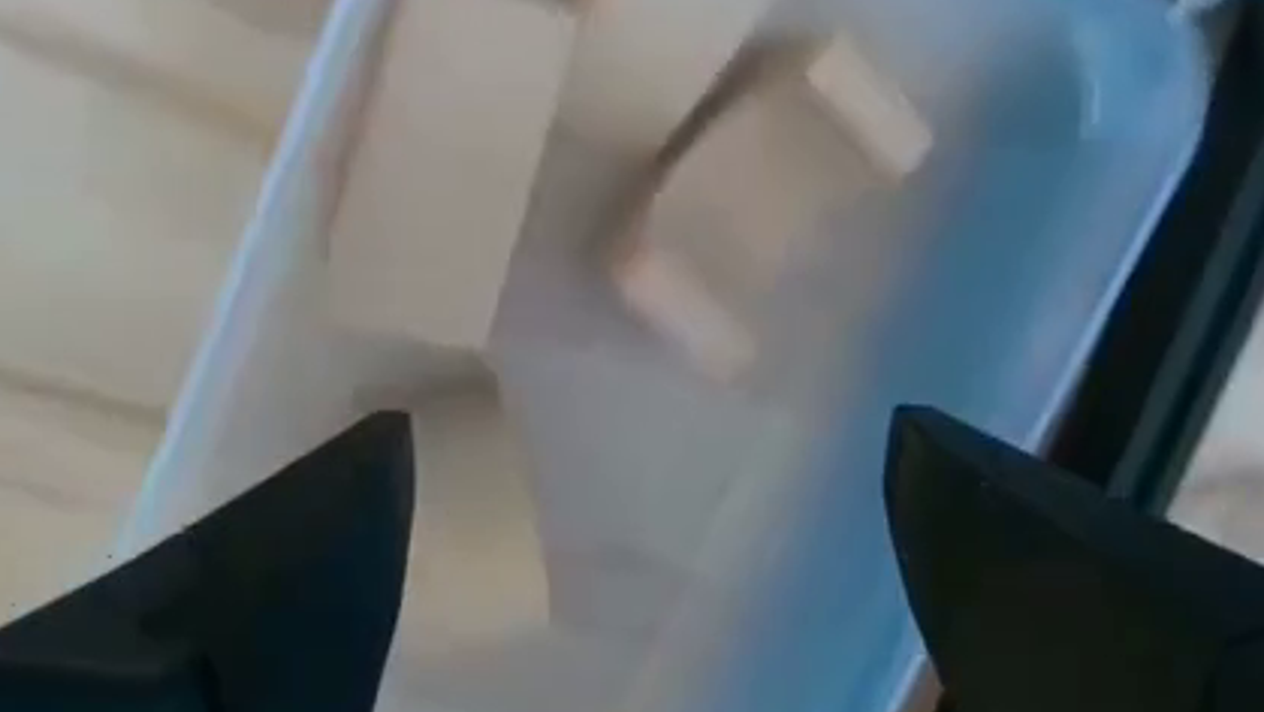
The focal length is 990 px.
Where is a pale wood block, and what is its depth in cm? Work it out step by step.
Location: (447, 149)
Edge pixels: (361, 135), (532, 184)
Span in pixels = √((532 - 361)² + (184 - 135)²) = 178 px
True span ≈ 2.9 cm
Depth = focal length · true span / span in pixels = 990 · 2.9 / 178 = 16.1 cm
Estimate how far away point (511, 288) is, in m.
0.204
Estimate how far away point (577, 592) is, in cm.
22.1
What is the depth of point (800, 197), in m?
0.200
